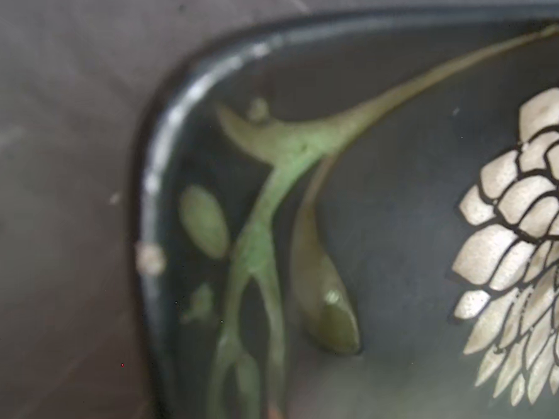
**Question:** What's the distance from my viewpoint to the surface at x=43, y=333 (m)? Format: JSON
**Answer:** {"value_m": 0.079}

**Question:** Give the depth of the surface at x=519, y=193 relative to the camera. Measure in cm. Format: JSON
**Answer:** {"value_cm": 9.9}

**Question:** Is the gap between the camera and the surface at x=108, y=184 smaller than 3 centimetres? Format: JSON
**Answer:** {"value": false}

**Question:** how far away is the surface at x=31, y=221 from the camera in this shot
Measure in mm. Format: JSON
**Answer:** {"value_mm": 76}

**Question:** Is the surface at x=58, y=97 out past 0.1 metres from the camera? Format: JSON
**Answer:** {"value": false}

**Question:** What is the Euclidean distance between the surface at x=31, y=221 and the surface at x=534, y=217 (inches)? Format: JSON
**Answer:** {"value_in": 4.3}

